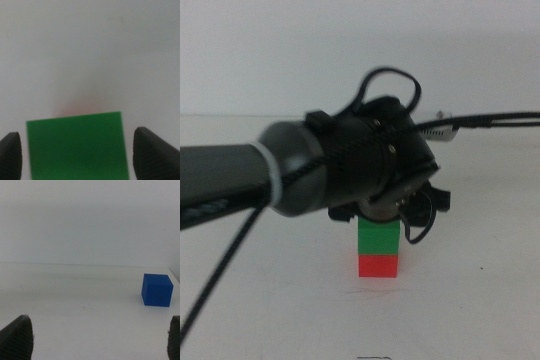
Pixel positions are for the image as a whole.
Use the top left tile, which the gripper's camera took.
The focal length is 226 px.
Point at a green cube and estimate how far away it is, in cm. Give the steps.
Position in the image: (77, 146)
Opposite edges: (29, 155), (124, 145)
Size in the image = sqrt((124 - 29)^2 + (155 - 145)^2) = 96 px
Physical size ≈ 5.3 cm
Depth = focal length * physical size / size in the image = 226 * 5.3 / 96 = 12.5 cm
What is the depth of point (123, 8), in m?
0.22
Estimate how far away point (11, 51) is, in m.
0.22
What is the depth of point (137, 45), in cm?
21.8
